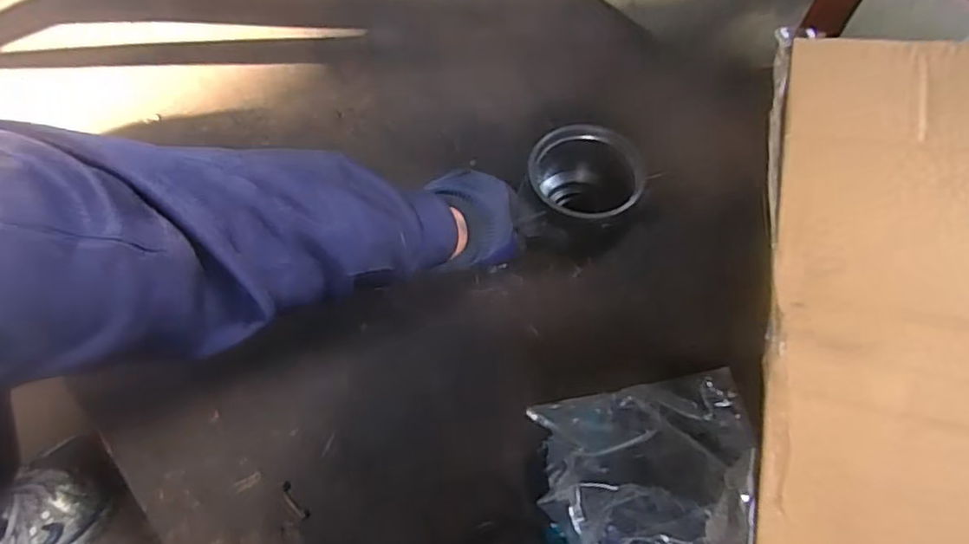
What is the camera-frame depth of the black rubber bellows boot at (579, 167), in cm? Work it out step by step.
Edges: (526, 176), (647, 176)
Real size across the view ≈ 12.8 cm
Size in pixels = 647 − 526 = 121 px
Focal length ≈ 620 px
Distance = focal length × real size ÷ size in pixels = 620 × 12.8 ÷ 121 = 65.6 cm
